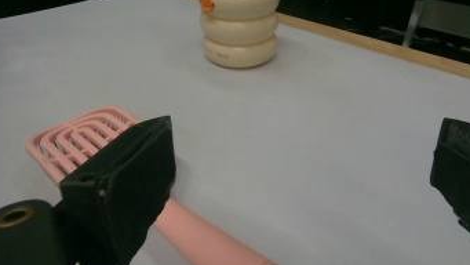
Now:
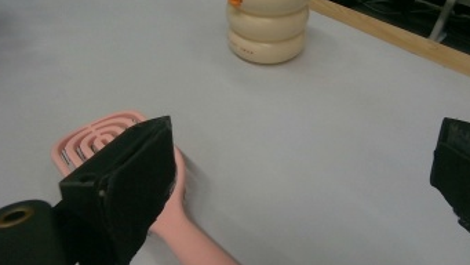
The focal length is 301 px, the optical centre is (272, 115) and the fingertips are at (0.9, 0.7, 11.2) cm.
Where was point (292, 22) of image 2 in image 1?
[263, 26]
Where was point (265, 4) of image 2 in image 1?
[236, 8]
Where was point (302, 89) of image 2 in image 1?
[278, 86]
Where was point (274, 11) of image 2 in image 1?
[246, 15]
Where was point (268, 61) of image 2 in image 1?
[243, 65]
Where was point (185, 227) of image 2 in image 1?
[174, 210]
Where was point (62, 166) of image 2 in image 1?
[40, 157]
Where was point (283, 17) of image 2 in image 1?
[254, 20]
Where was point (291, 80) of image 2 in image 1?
[267, 81]
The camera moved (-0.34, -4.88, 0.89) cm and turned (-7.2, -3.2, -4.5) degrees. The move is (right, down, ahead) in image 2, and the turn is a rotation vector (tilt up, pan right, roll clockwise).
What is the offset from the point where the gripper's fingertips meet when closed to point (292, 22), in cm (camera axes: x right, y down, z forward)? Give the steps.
In image 1: (263, 26)
Lens distortion: small
With the camera's turn undone = (263, 26) rotated by (7.2, 3.2, 4.5) degrees = (289, -17)
Parallax in y = -17 - 22 = -39 px
Pixels from centre = -17 - 115 = -132 px
Depth = (focal length * move down - pixels from centre * move ahead) / parallax = (301 * (-4.88) - (-132) * 0.89) / (-39) = (-1468.88 - (-117.48)) / (-39) = -1351.4 / (-39) = 34.7 cm
Right of the camera = (x - centre x) * depth / focal length = (292 - 272) * 34.7 / 301 = 2.3 cm
Down from the camera = (y - centre y) * depth / focal length = (22 - 115) * 34.7 / 301 = -10.7 cm
Offset = (right, down, depth) - fingertips = (2.3, -10.7, 34.7) - (0.9, 0.7, 11.2) = (1.4, -11.4, 23.5) cm
If I closed now, would that point be between the fingertips? no
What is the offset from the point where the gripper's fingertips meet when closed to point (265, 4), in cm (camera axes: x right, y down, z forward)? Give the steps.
In image 1: (236, 8)
Lens distortion: small
With the camera's turn undone = (236, 8) rotated by (7.2, 3.2, 4.5) degrees = (262, -38)
Parallax in y = -38 - 4 = -42 px
Pixels from centre = -38 - 115 = -153 px
Depth = (focal length * move down - pixels from centre * move ahead) / parallax = (301 * (-4.88) - (-153) * 0.89) / (-42) = (-1468.88 - (-136.17)) / (-42) = -1332.71 / (-42) = 31.7 cm
Right of the camera = (x - centre x) * depth / focal length = (265 - 272) * 31.7 / 301 = -0.7 cm
Down from the camera = (y - centre y) * depth / focal length = (4 - 115) * 31.7 / 301 = -11.7 cm
Offset = (right, down, depth) - fingertips = (-0.7, -11.7, 31.7) - (0.9, 0.7, 11.2) = (-1.6, -12.4, 20.5) cm
If I closed now, would that point be between the fingertips? no
